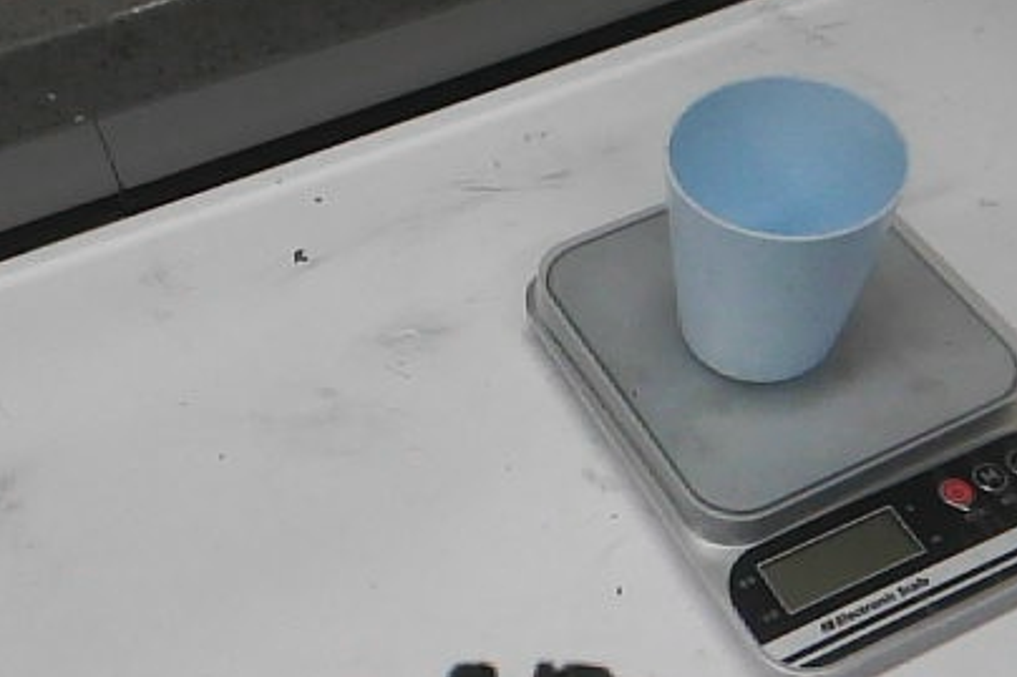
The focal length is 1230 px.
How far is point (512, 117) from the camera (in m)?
0.588
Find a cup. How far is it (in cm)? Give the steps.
Pixel: (784, 174)
Edge pixels: (786, 79), (786, 378)
Size in the image = 378 - 79 = 299 px
Actual size ≈ 9.9 cm
Distance = focal length * actual size / size in the image = 1230 * 9.9 / 299 = 40.7 cm
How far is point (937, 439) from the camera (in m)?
0.429
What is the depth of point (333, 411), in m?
0.487
